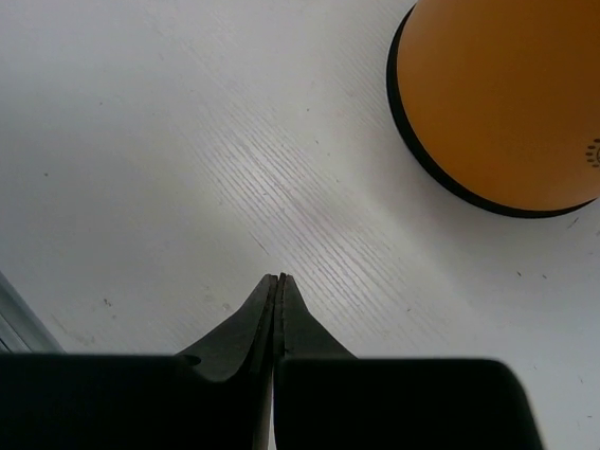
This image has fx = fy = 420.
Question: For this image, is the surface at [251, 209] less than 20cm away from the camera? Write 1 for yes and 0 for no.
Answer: 0

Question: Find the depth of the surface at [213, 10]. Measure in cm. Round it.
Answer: 36cm from the camera.

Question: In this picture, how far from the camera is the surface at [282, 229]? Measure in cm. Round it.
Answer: 32cm.

